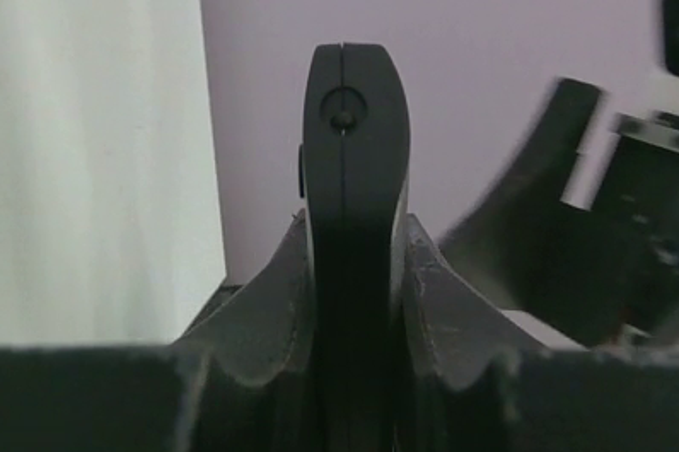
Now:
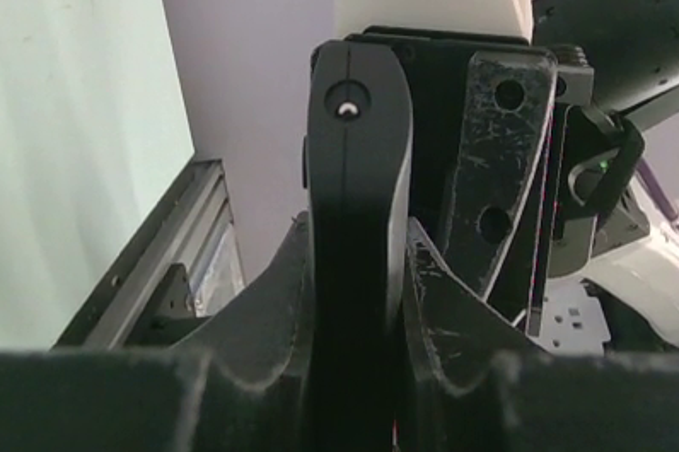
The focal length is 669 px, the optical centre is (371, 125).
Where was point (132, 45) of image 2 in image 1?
[186, 167]
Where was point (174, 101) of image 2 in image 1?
[214, 224]
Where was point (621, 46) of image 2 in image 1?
moved
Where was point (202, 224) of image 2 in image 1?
hidden
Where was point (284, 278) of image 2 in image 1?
on the gripper
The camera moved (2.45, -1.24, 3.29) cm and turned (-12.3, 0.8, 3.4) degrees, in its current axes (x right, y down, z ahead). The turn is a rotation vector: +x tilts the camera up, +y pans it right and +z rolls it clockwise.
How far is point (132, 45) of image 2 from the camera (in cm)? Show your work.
Match in image 1: (186, 167)
Lens distortion: small
With the camera's turn undone = (186, 167) rotated by (12.3, -0.8, -3.4) degrees = (173, 34)
Parallax in x = 173 − 132 = 41 px
Pixels from centre = 173 − 371 = -198 px
Depth = (focal length × move right − pixels from centre × move ahead) ÷ parallax = (669 × 2.45 − (-198) × 3.29) ÷ 41 = (1639.05 − (-651.42)) ÷ 41 = 2290.47 ÷ 41 = 55.9 cm
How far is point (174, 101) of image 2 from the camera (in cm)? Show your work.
Match in image 1: (214, 224)
Lens distortion: small
With the camera's turn undone = (214, 224) rotated by (12.3, -0.8, -3.4) degrees = (208, 89)
Parallax in x = 208 − 174 = 34 px
Pixels from centre = 208 − 371 = -163 px
Depth = (focal length × move right − pixels from centre × move ahead) ÷ parallax = (669 × 2.45 − (-163) × 3.29) ÷ 34 = (1639.05 − (-536.27)) ÷ 34 = 2175.32 ÷ 34 = 64.0 cm
